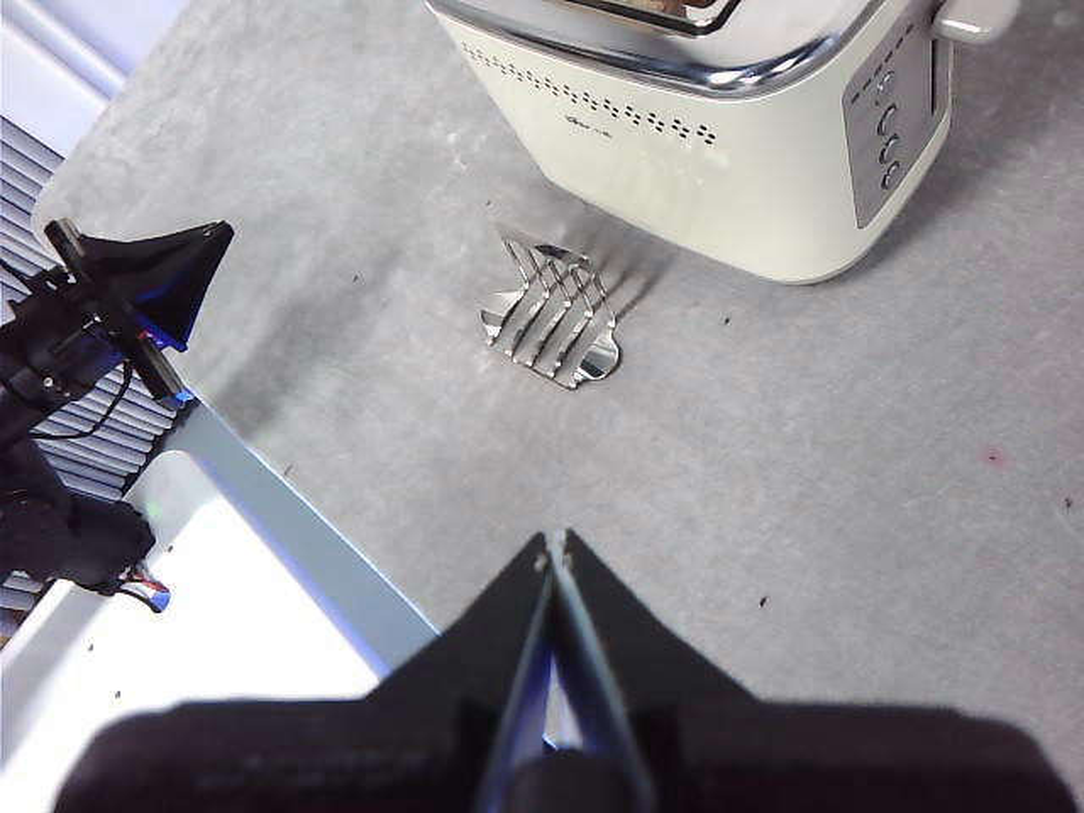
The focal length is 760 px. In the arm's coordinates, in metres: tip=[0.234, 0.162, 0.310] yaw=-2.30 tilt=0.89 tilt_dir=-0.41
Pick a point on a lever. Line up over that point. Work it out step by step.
Lever: pixel (984, 29)
Spot straight below the gripper: (766, 720)
Gap right in the picture ~ 0.130 m
Gap up in the picture ~ 0.246 m
Picture right, in the arm's axes = (cos(yaw), sin(yaw)) = (cos(-2.30), sin(-2.30)) = (-0.666, -0.746)
Picture up, in the arm's axes = (-sin(yaw), cos(yaw)) = (0.746, -0.666)
Move = gap right * picture right + gap up * picture up = 0.130 * (-0.666, -0.746) + 0.246 * (0.746, -0.666) = (0.097, -0.261) m
Target = tip + move = (0.234, 0.162) + (0.097, -0.261) = (0.331, -0.099) m
Distance to move = sqrt(0.097**2 + (-0.261)**2) = 0.278 m
Lined up before moving (within 0.02 m)? 0.278 >= 0.02, so no
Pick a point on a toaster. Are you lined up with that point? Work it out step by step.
Toaster: pixel (763, 134)
Spot straight below the gripper: (766, 720)
Gap right in the picture ~ 0.040 m
Gap up in the picture ~ 0.212 m
Picture right, in the arm's axes = (cos(yaw), sin(yaw)) = (cos(-2.30), sin(-2.30)) = (-0.666, -0.746)
Picture up, in the arm's axes = (-sin(yaw), cos(yaw)) = (0.746, -0.666)
Move = gap right * picture right + gap up * picture up = 0.040 * (-0.666, -0.746) + 0.212 * (0.746, -0.666) = (0.132, -0.171) m
Target = tip + move = (0.234, 0.162) + (0.132, -0.171) = (0.366, -0.009) m
Distance to move = sqrt(0.132**2 + (-0.171)**2) = 0.216 m
Lined up (within 0.02 m)? 0.216 >= 0.02, so no
